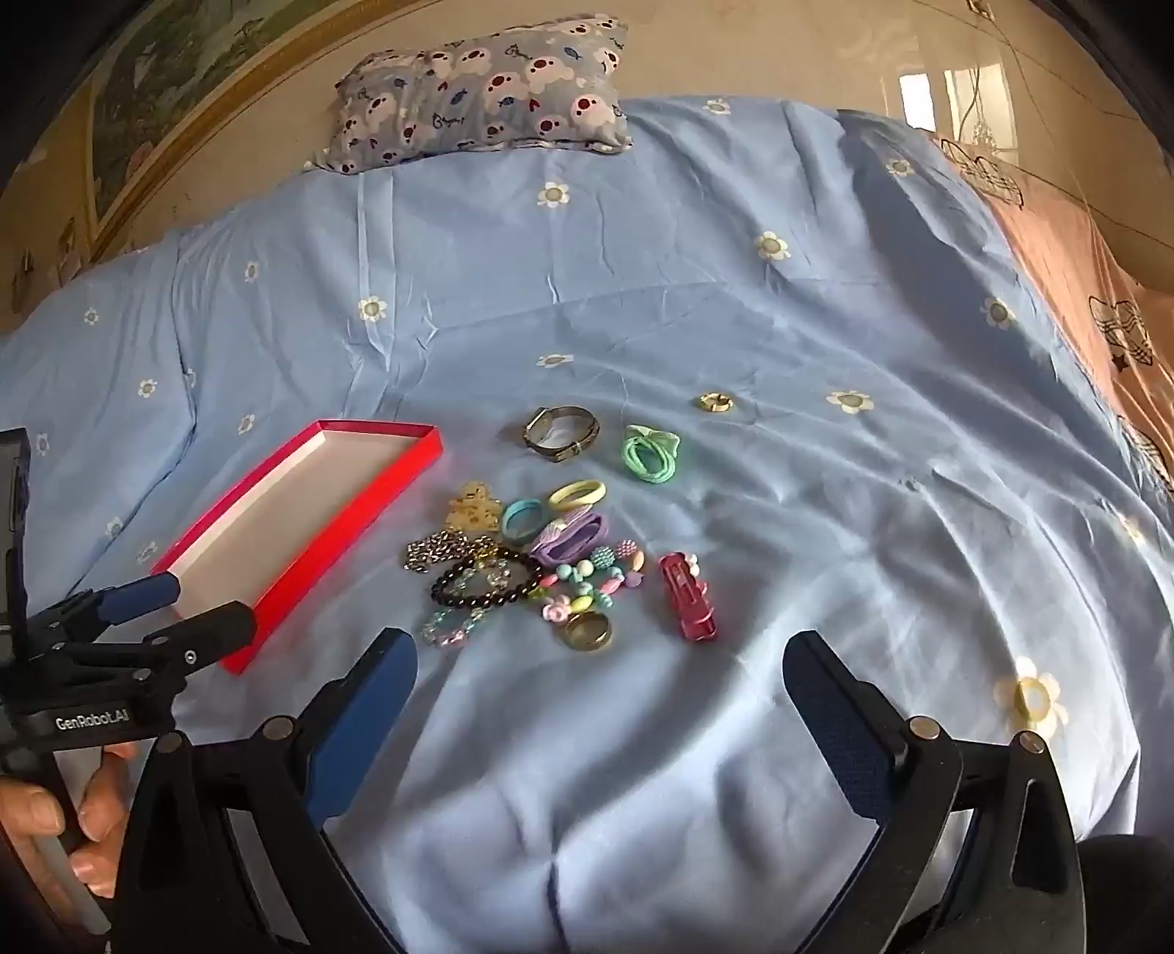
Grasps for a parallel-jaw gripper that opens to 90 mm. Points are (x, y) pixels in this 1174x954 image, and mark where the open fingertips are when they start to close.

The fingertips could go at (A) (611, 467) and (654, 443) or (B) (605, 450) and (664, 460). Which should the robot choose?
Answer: A

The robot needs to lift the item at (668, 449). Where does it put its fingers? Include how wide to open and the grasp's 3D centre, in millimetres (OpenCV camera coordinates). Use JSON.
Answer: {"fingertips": [[610, 463], [692, 460]], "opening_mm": 67, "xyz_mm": [44, -34, 363]}

